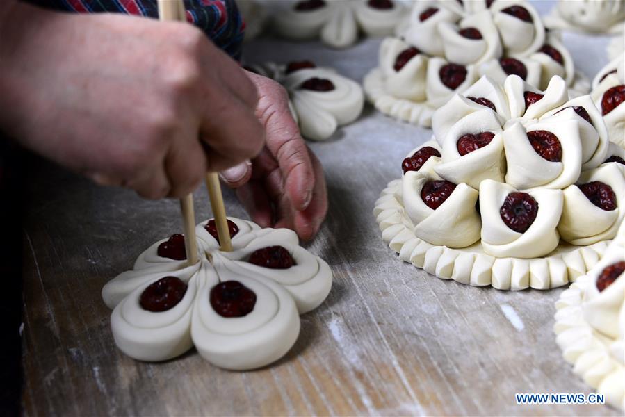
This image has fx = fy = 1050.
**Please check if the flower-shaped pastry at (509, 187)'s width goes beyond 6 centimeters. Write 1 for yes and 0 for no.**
1

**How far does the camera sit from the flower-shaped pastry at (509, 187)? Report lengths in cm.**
roughly 57.2 centimeters

